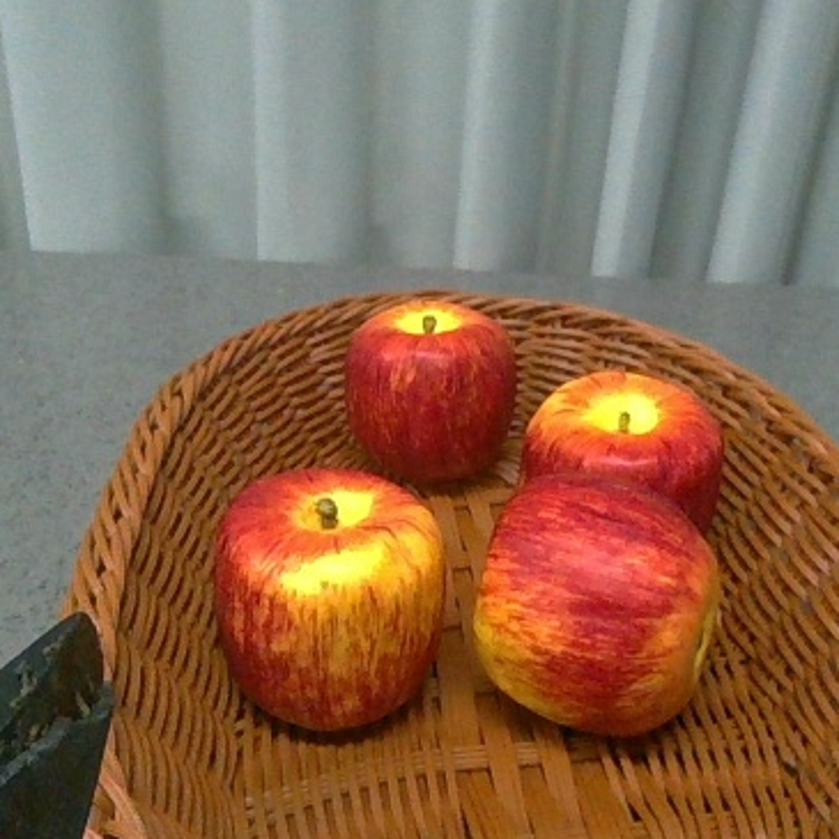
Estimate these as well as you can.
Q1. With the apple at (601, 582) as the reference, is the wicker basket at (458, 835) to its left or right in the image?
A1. left

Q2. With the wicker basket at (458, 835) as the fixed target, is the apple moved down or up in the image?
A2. down

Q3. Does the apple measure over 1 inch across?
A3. yes

